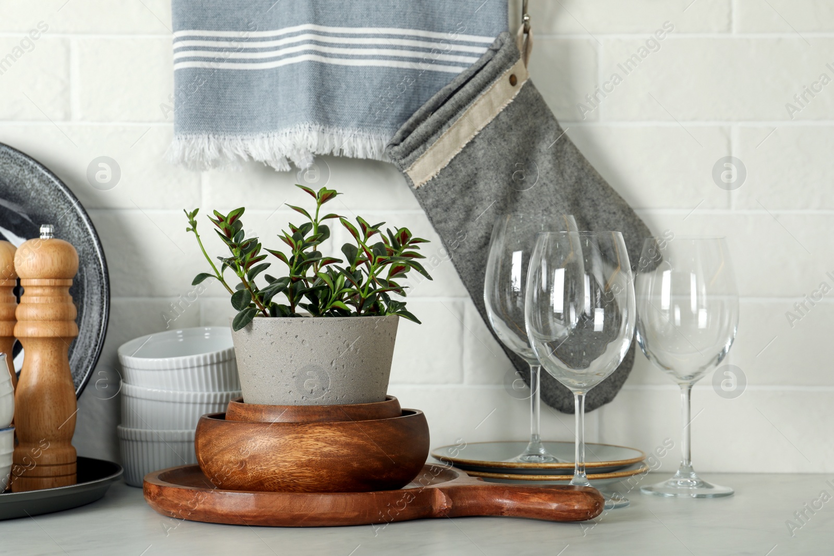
d_depth(the gray oven mitt at pixel <503, 176>, the wine glass at pixel <579, 317>) (inches): 8
the wooden bowl at pixel <313, 453> distance from viewpoint (inches): 32
depth to the speckled ceramic plate at pixel <560, 449> (inches): 40
spatial distance the wooden pepper mill at pixel <44, 364> to point <674, 190> (inches): 23
the wine glass at pixel <579, 317> to the wooden bowl at pixel <313, 453> straight line (inches): 9
line length the gray oven mitt at pixel <503, 176> to the speckled ceramic plate at pixel <560, 449> (inches): 10
